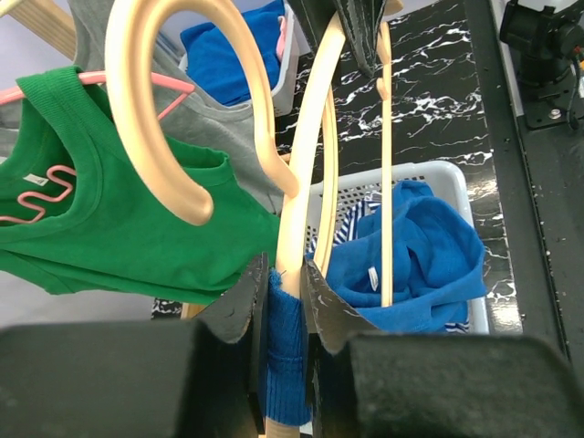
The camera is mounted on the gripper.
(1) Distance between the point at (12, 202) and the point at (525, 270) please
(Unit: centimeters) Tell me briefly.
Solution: Roughly 62.4 cm.
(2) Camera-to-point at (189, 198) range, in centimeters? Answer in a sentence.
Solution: The depth is 9.4 cm.
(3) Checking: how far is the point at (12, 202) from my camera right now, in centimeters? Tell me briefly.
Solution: Estimated at 36.7 cm.
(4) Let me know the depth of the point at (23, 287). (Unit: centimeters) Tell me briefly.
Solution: Somewhere near 57.8 cm.
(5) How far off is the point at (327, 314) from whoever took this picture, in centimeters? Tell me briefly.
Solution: Maybe 8.9 cm.
